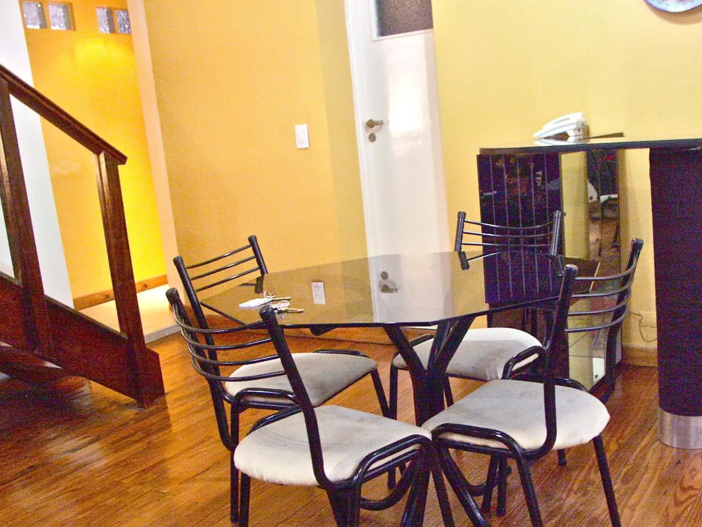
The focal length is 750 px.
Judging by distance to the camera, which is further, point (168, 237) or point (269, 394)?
point (168, 237)

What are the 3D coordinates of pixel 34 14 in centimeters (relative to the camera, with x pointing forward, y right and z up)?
(513, -219, 172)

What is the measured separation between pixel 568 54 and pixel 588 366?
138 centimetres

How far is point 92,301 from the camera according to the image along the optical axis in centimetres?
341

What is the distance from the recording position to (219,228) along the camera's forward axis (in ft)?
15.5

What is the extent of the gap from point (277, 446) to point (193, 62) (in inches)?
130

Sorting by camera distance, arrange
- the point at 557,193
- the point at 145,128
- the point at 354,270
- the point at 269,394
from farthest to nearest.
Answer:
1. the point at 145,128
2. the point at 557,193
3. the point at 354,270
4. the point at 269,394

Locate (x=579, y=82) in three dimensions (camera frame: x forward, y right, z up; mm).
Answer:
(3363, 1018, 807)

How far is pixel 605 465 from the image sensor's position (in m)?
2.07

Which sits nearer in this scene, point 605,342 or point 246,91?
point 605,342

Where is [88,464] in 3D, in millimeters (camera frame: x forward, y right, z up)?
(2933, -1034, -788)

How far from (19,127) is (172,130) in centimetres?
170

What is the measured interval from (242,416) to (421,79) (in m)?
1.98

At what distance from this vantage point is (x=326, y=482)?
1679 millimetres

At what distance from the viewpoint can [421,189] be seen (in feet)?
13.5

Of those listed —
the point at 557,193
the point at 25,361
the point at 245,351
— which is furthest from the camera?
the point at 245,351

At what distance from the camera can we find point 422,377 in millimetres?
2175

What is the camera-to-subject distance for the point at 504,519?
2.25 meters

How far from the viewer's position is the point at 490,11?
11.5ft

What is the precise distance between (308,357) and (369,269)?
1.18ft

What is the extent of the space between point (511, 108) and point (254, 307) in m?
1.97

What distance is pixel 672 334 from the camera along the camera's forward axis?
2.51 metres
